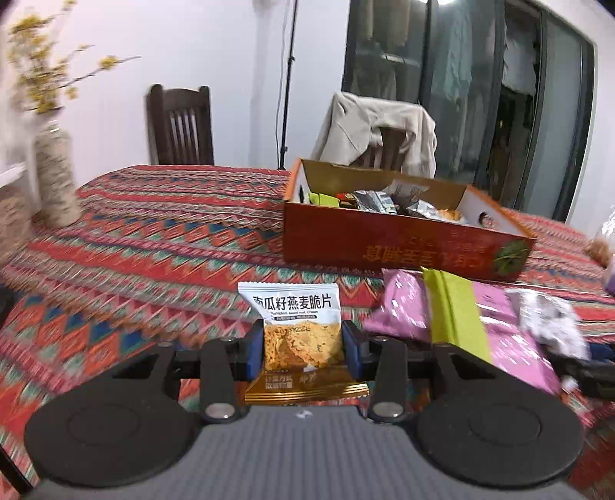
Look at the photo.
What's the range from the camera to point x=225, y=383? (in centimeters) 7.2 cm.
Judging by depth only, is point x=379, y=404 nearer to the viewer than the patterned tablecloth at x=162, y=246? Yes.
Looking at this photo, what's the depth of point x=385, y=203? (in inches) 15.7 in.
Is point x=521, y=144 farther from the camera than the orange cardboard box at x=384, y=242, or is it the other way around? Point x=521, y=144.
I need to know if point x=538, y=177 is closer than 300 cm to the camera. Yes.
